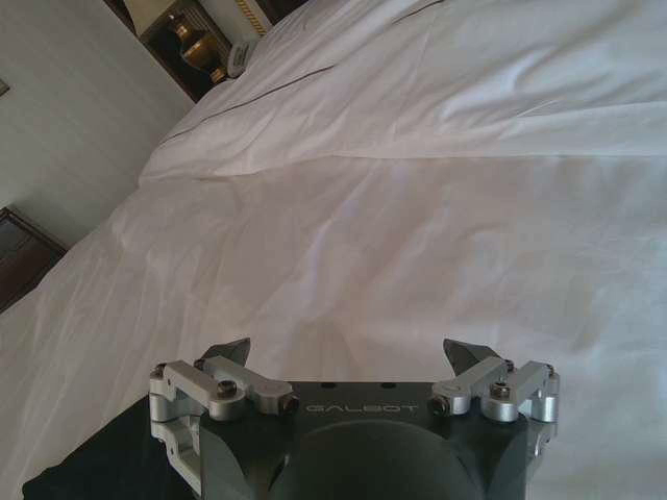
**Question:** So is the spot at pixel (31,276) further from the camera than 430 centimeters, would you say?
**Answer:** no

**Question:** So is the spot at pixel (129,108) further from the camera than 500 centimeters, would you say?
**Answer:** no

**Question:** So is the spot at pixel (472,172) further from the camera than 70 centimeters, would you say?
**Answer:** no

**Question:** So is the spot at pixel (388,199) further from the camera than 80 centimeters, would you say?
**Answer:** no

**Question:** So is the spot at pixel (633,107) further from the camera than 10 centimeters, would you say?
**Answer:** yes

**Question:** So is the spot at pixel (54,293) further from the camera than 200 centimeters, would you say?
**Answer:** no

